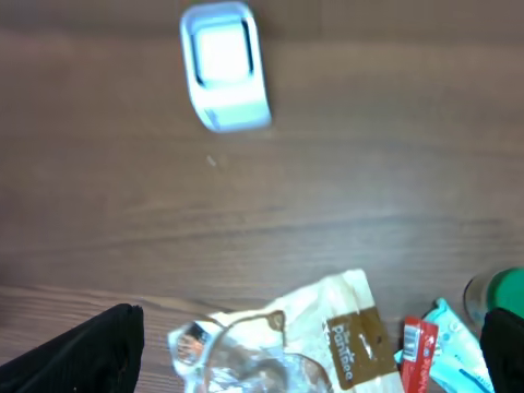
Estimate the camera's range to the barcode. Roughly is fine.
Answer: It's about 0.36 metres away.
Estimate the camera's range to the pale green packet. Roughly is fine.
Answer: It's about 0.35 metres away.
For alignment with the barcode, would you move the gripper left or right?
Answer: Right for the barcode.
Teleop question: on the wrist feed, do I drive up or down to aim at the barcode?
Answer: Head down to aim at the barcode.
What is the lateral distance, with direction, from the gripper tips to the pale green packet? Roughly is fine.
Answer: Looks like 0.14 metres to the right.
